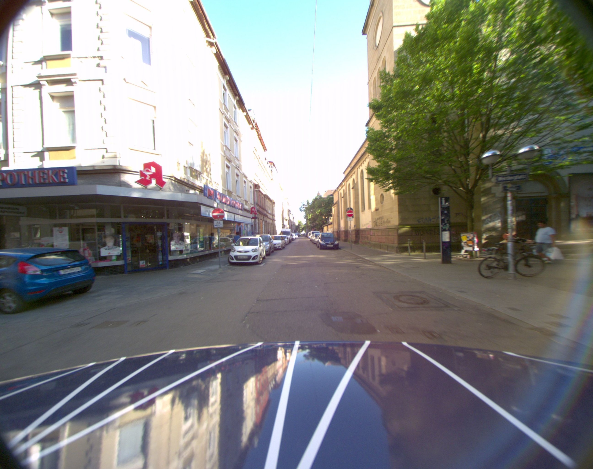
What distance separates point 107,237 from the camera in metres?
8.60

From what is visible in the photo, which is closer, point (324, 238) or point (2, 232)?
point (2, 232)

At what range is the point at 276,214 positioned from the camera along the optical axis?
157 feet

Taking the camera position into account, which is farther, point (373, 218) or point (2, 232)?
point (373, 218)

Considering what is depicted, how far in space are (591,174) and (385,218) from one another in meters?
10.7

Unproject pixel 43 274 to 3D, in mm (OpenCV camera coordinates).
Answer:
(-6075, 898, 4968)

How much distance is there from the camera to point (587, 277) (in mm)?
6025

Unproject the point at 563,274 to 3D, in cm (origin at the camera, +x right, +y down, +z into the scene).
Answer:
(823, 116, 645)

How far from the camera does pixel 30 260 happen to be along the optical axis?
196 inches

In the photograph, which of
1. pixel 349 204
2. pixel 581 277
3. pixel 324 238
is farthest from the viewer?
pixel 349 204

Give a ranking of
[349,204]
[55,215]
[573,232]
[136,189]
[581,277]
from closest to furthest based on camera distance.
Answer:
[581,277]
[136,189]
[55,215]
[573,232]
[349,204]

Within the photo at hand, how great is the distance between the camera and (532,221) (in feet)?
39.2

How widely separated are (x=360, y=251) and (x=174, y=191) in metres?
12.0

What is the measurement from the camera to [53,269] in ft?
17.1

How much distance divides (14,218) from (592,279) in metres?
19.1

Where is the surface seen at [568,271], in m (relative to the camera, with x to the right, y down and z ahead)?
(8.69, 1.12, 6.69)

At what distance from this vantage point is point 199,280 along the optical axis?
8.06 m

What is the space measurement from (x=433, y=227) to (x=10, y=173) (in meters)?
20.1

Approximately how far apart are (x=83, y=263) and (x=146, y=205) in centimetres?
338

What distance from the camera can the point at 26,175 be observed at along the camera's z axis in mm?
6788

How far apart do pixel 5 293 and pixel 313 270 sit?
26.6 ft

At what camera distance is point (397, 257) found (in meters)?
11.1

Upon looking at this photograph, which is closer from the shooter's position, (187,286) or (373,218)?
(187,286)
